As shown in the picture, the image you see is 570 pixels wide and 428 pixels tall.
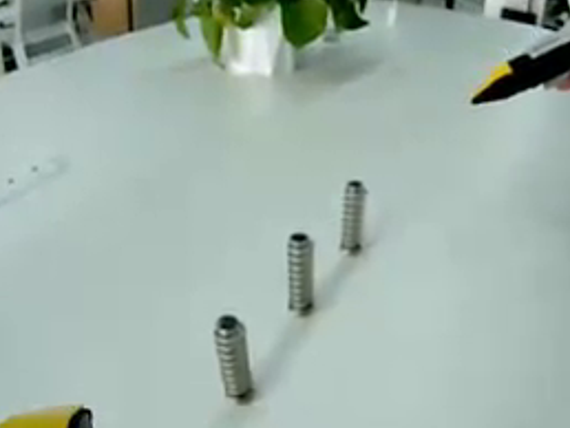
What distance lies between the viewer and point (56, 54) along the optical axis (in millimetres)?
2748

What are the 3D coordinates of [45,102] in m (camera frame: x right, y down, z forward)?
(-0.413, -0.186, 0.709)

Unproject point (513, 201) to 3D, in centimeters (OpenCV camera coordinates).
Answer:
(22.3, -1.2, 42.1)

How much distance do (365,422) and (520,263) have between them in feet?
0.640

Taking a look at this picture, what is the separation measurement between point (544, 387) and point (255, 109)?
505mm

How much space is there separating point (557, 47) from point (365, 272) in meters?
0.250

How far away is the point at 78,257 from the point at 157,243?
2.72 inches

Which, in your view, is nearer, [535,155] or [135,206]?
[135,206]

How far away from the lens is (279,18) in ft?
2.260

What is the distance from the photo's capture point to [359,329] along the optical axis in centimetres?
29.0

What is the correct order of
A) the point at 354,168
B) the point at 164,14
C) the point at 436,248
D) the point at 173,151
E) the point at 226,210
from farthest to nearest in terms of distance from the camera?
the point at 164,14 → the point at 173,151 → the point at 354,168 → the point at 226,210 → the point at 436,248

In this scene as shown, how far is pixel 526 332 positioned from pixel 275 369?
0.169m

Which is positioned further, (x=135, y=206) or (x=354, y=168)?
(x=354, y=168)

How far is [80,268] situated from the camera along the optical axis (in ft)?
1.139

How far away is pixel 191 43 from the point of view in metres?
1.023

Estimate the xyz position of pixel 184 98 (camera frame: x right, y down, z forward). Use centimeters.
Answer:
(-15.4, -17.3, 68.0)

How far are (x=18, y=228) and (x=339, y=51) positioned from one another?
740mm

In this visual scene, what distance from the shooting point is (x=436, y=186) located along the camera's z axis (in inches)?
17.49

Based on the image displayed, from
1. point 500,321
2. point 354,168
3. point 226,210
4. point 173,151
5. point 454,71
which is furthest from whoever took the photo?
point 454,71

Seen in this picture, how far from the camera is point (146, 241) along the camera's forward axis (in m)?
0.376

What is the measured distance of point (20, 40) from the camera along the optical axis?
8.115 ft

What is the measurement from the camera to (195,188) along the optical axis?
1.470 ft

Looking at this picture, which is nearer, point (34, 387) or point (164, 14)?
point (34, 387)
